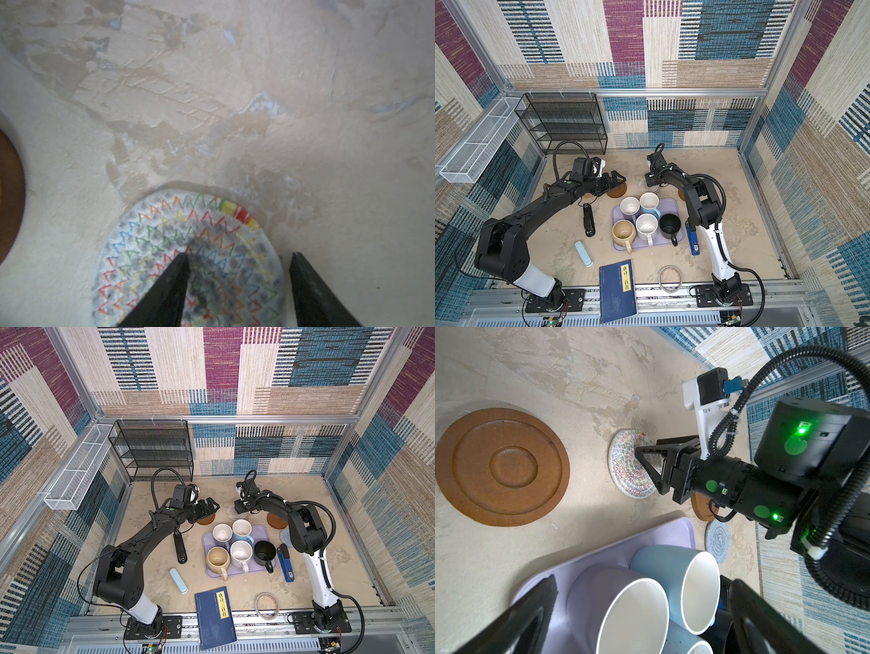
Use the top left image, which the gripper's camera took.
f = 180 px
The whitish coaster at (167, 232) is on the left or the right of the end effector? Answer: From what I can see, left.
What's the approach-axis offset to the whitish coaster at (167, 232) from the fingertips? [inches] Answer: Close to 0.5 in.
